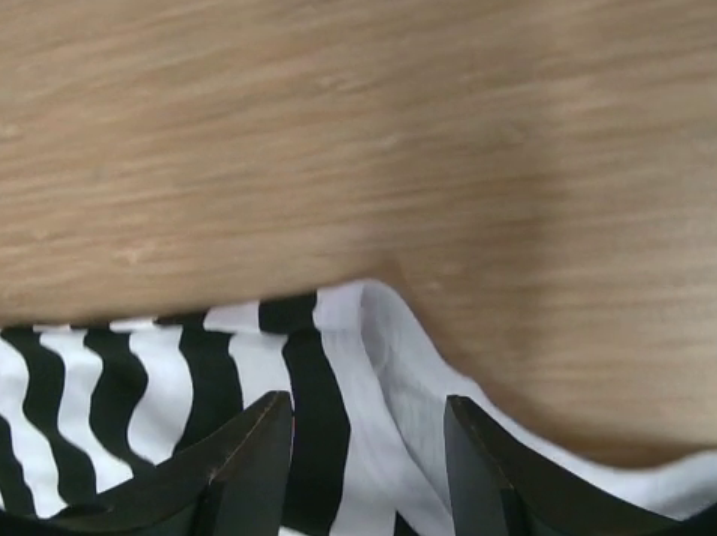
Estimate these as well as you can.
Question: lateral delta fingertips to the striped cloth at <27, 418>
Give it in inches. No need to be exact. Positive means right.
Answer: -5

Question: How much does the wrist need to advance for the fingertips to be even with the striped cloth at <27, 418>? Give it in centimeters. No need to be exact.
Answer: 4

